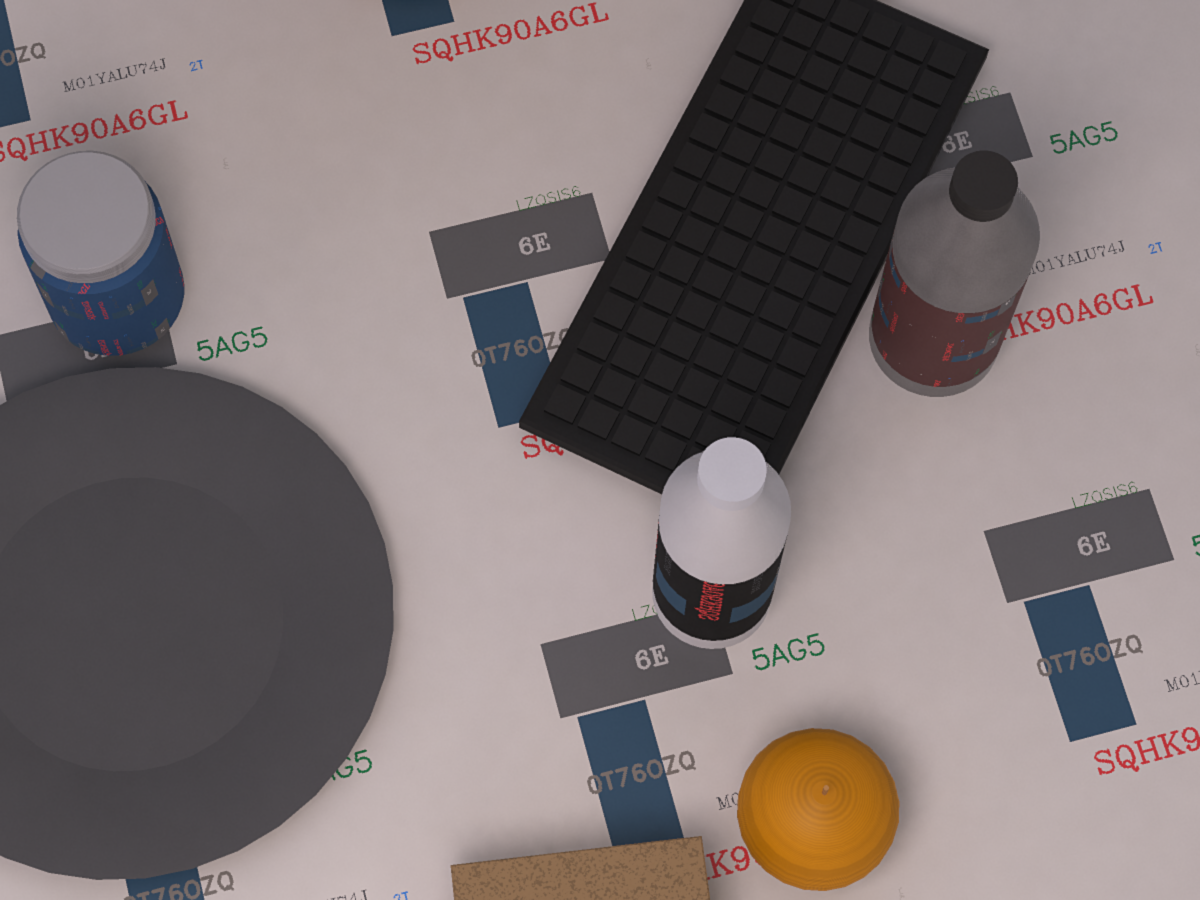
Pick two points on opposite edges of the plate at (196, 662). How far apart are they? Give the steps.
True span ≈ 25.3 cm
Edges: (196, 373), (196, 866)
Apparent span = 866 − 373 = 493 px
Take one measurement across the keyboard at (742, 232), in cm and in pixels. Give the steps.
True span ≈ 13.0 cm
Edges: (645, 184), (867, 294)
Apparent span = √((867 − 645)² + (294 − 184)²) = 248 px
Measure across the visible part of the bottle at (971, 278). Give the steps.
True span ≈ 6.6 cm
Edges: (889, 251), (1020, 294)
Apparent span = √((1020 − 889)² + (294 − 251)²) = 138 px
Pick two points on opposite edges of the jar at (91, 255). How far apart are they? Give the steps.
True span ≈ 6.9 cm
Edges: (32, 275), (168, 230)
Apparent span = √((168 − 32)² + (275 − 230)²) = 143 px
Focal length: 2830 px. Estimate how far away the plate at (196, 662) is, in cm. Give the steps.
Distance from the camera = focal length × true span ÷ apparent span = 2830 × 25.3 ÷ 493 = 145.2 cm
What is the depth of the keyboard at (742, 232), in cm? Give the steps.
Distance from the camera = focal length × true span ÷ apparent span = 2830 × 13.0 ÷ 248 = 148.3 cm
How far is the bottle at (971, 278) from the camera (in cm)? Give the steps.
Distance from the camera = focal length × true span ÷ apparent span = 2830 × 6.6 ÷ 138 = 135.3 cm
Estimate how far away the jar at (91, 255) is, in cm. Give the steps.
Distance from the camera = focal length × true span ÷ apparent span = 2830 × 6.9 ÷ 143 = 136.6 cm
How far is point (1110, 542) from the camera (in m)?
1.436
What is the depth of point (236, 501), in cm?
143.2
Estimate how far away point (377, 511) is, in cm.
143.7
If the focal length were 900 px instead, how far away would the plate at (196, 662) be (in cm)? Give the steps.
Distance from the camera = focal length × true span ÷ apparent span = 900 × 25.3 ÷ 493 = 46.2 cm
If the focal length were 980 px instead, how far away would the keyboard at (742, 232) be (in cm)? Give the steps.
Distance from the camera = focal length × true span ÷ apparent span = 980 × 13.0 ÷ 248 = 51.4 cm
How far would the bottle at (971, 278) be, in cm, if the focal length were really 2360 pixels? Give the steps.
Distance from the camera = focal length × true span ÷ apparent span = 2360 × 6.6 ÷ 138 = 112.9 cm
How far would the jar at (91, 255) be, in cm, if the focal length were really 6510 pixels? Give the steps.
Distance from the camera = focal length × true span ÷ apparent span = 6510 × 6.9 ÷ 143 = 314.1 cm
